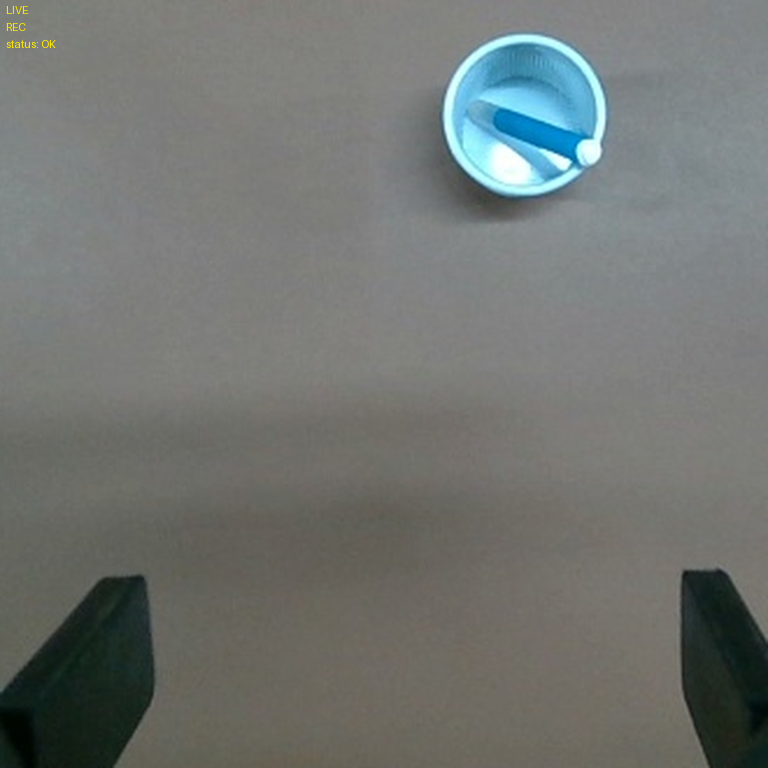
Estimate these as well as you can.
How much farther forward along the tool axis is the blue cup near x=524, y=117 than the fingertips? Around 38.8 centimeters forward.
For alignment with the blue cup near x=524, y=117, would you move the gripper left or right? Confirmed: right.
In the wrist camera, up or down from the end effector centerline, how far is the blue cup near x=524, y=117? Go 10.3 centimeters up.
